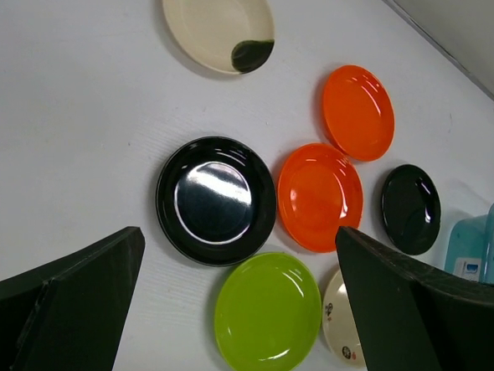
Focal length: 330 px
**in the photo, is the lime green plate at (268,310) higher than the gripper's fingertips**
No.

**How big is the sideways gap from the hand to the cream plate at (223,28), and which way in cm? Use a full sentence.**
The horizontal offset in the image from the tool tip to the cream plate at (223,28) is 2.7cm to the left.

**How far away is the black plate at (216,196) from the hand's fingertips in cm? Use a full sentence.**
The straight-line distance between the gripper tips and the black plate at (216,196) is 24.3cm.

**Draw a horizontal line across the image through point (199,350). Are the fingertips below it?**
No.

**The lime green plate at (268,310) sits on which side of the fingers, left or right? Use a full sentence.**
With respect to the fingers, the lime green plate at (268,310) is located on the right.

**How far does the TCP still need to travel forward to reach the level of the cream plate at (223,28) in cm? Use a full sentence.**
The approach-axis offset between the TCP and the cream plate at (223,28) is 34.6cm.

